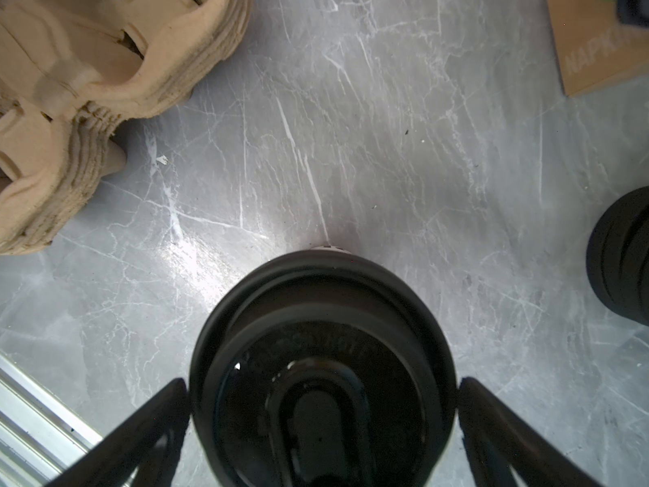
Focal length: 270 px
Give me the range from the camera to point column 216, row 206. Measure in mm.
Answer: 196 millimeters
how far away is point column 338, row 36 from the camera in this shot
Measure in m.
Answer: 0.179 meters
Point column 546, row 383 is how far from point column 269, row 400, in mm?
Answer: 226 millimeters
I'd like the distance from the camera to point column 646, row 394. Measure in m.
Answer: 0.204 meters
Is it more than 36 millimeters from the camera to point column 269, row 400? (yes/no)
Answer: yes
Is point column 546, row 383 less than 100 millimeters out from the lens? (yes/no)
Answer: no
